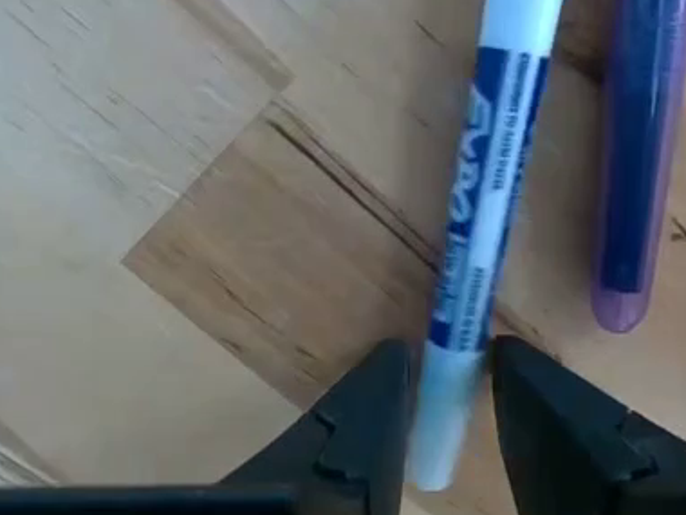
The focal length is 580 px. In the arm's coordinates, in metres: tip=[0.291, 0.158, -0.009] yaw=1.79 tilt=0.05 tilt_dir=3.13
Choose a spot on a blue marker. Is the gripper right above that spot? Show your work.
Blue marker: at (482, 223)
Spot straight below the gripper: (456, 357)
Error right in the picture ≈ 0.002 m
Error up in the picture ≈ 0.028 m
Picture right, in the arm's axes = (cos(yaw), sin(yaw)) = (cos(1.79), sin(1.79)) = (-0.217, 0.976)
Picture up, in the arm's axes = (-sin(yaw), cos(yaw)) = (-0.976, -0.217)
Move = error right × picture right + error up × picture up = 0.002 × (-0.217, 0.976) + 0.028 × (-0.976, -0.217) = (-0.028, -0.004) m
Target = tip + move = (0.291, 0.158) + (-0.028, -0.004) = (0.263, 0.154) m
Length of the move = √((-0.028)² + (-0.004)²) = 0.028 m
Lined up (within 0.02 m)? 0.028 ≥ 0.02, so no
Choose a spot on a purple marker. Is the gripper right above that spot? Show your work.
Purple marker: at (638, 131)
Spot straight below the gripper: (456, 357)
Error right in the picture ≈ 0.027 m
Error up in the picture ≈ 0.042 m
Picture right, in the arm's axes = (cos(yaw), sin(yaw)) = (cos(1.79), sin(1.79)) = (-0.217, 0.976)
Picture up, in the arm's axes = (-sin(yaw), cos(yaw)) = (-0.976, -0.217)
Move = error right × picture right + error up × picture up = 0.027 × (-0.217, 0.976) + 0.042 × (-0.976, -0.217) = (-0.047, 0.017) m
Target = tip + move = (0.291, 0.158) + (-0.047, 0.017) = (0.244, 0.175) m
Length of the move = √((-0.047)² + 0.017²) = 0.050 m
Lined up (within 0.02 m)? 0.050 ≥ 0.02, so no
